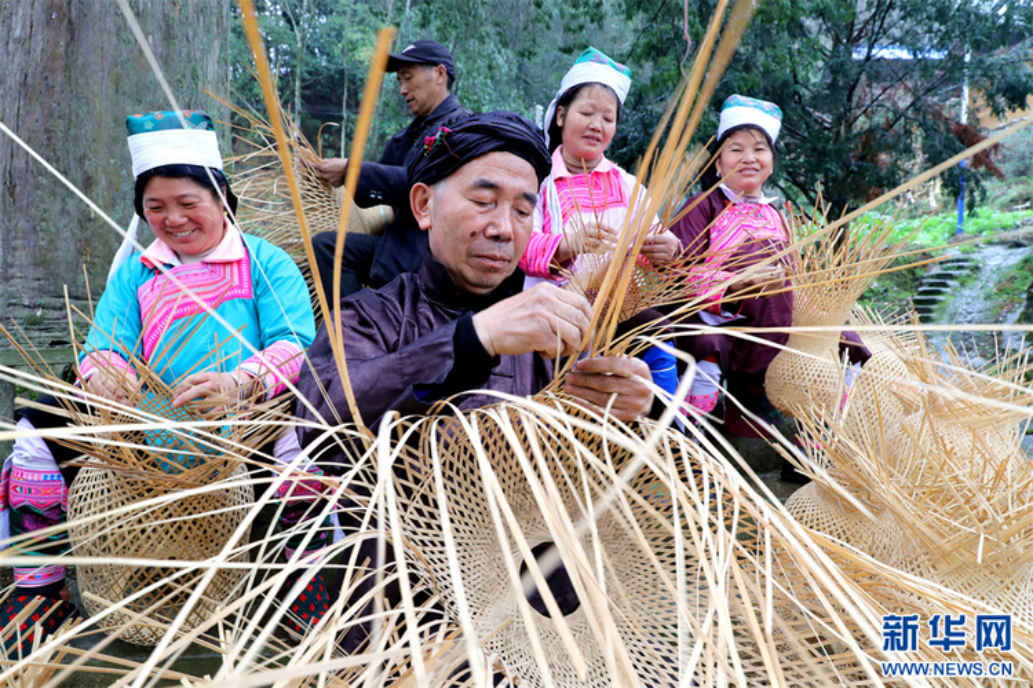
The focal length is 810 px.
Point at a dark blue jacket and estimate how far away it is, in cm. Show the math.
Location: (397, 193)
Endpoints: (378, 285), (449, 95)
Size in pixels = sqrt((449 - 378)^2 + (285 - 95)^2) = 203 px
Physical size ≈ 53.4 cm
Distance from the camera = focal length * physical size / size in pixels = 810 * 53.4 / 203 = 213.1 cm
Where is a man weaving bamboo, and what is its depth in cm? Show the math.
Location: (463, 306)
Endpoints: (318, 607), (541, 136)
Size in pixels = sqrt((541 - 318)^2 + (607 - 136)^2) = 521 px
Physical size ≈ 85.5 cm
Distance from the camera = focal length * physical size / size in pixels = 810 * 85.5 / 521 = 132.9 cm
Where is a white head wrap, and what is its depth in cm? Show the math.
Location: (165, 152)
Endpoints: (108, 280), (193, 110)
Size in pixels = sqrt((193 - 108)^2 + (280 - 110)^2) = 190 px
Physical size ≈ 38.8 cm
Distance from the camera = focal length * physical size / size in pixels = 810 * 38.8 / 190 = 165.4 cm
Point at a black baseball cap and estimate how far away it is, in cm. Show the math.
Location: (423, 57)
Endpoints: (387, 57), (451, 57)
Size in pixels = 451 - 387 = 64 px
Physical size ≈ 18.2 cm
Distance from the camera = focal length * physical size / size in pixels = 810 * 18.2 / 64 = 230.3 cm
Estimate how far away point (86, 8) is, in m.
2.12
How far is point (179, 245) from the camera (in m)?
1.70
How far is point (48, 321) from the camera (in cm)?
215.2
